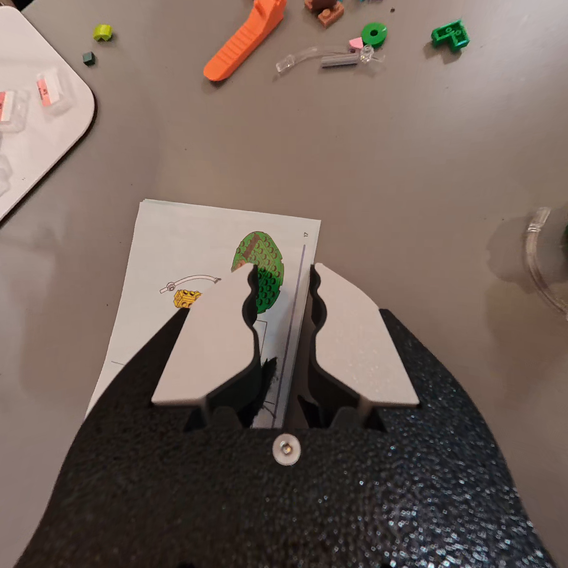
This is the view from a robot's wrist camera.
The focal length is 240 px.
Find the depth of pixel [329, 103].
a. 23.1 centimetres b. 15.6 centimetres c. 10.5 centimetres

b. 15.6 centimetres

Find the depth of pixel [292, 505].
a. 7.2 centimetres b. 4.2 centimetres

b. 4.2 centimetres

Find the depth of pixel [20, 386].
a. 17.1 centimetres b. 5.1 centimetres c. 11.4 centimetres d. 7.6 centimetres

a. 17.1 centimetres

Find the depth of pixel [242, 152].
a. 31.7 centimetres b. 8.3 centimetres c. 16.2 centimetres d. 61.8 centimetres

c. 16.2 centimetres

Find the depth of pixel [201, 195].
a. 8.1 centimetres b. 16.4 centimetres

b. 16.4 centimetres

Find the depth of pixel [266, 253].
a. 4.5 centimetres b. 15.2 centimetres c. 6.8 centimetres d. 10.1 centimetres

b. 15.2 centimetres

